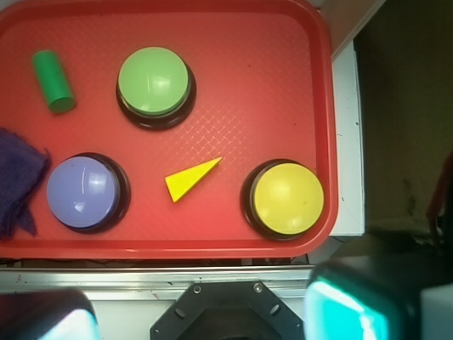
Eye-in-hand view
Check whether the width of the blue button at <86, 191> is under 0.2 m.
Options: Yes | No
Yes
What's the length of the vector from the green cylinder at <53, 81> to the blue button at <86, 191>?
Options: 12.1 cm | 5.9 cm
12.1 cm
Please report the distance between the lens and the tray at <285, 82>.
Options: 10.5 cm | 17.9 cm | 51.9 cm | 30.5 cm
30.5 cm
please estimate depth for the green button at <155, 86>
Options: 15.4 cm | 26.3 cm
26.3 cm
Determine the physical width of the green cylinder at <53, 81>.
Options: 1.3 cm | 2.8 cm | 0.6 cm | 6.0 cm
2.8 cm
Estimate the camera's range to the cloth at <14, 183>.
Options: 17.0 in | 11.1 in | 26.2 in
11.1 in
